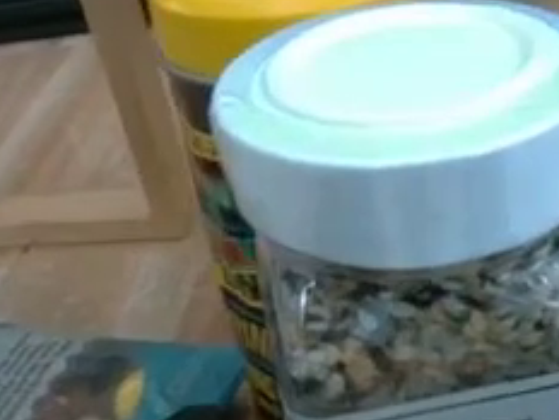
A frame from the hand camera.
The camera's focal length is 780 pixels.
<question>Which one is more in the foreground, the spot at pixel (302, 177) or the spot at pixel (312, 1)?</question>
<answer>spot at pixel (302, 177)</answer>
<question>Depth-wise, how much farther is the spot at pixel (218, 336) than the spot at pixel (512, 6)? Answer in inches. Just the number.</question>
<answer>5.0</answer>
<question>Do you see a white-lidded jar anywhere?</question>
<answer>yes</answer>
